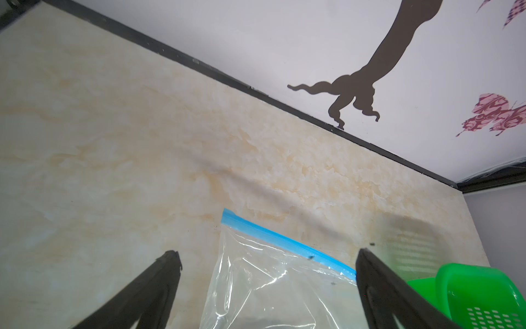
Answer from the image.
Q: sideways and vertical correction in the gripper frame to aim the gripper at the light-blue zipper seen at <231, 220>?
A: left: 4.9 cm, then down: 11.1 cm
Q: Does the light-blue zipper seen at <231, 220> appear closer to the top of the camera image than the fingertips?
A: yes
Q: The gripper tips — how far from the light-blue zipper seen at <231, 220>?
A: approximately 18.7 cm
